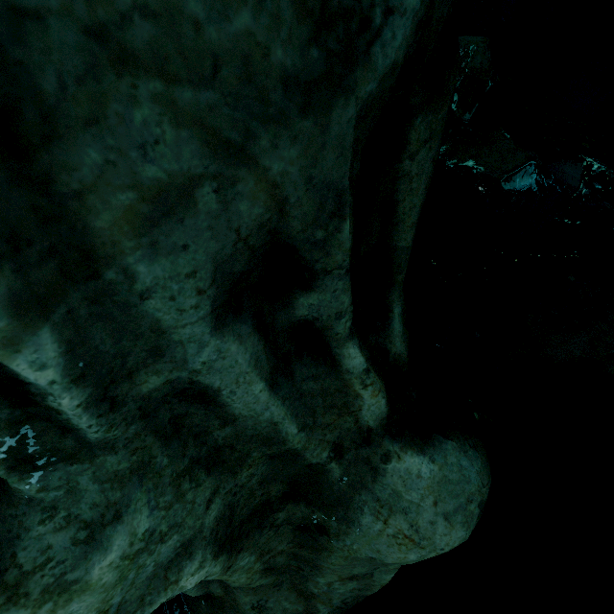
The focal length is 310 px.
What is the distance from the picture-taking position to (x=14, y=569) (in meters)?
0.87

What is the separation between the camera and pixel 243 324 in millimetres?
1108

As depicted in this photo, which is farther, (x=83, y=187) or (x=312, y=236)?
(x=312, y=236)

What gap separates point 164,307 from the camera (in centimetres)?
81

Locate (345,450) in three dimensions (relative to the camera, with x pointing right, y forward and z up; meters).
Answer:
(0.21, 1.66, -0.77)

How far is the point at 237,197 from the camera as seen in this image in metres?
0.75

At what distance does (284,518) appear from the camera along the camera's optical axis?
5.83 feet

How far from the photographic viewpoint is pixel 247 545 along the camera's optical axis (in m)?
1.64

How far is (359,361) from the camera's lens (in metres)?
1.50

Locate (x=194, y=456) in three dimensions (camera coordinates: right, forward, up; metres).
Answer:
(-0.45, 1.22, -0.60)

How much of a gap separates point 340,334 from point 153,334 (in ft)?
2.53

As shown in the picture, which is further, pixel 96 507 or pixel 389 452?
pixel 389 452

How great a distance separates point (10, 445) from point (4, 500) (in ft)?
0.84

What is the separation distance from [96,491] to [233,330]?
673 millimetres

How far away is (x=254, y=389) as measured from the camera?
1215 mm

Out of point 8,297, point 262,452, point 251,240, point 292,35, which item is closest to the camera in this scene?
point 8,297

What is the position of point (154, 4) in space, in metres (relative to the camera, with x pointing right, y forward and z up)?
(-0.24, 0.49, 0.49)

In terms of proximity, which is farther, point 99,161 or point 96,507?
point 96,507

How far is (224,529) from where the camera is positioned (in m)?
1.38

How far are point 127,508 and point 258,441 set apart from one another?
53 centimetres

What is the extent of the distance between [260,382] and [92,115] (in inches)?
37.7

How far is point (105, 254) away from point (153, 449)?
0.79 m

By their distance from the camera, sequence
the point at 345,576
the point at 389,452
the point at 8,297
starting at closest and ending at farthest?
the point at 8,297, the point at 389,452, the point at 345,576
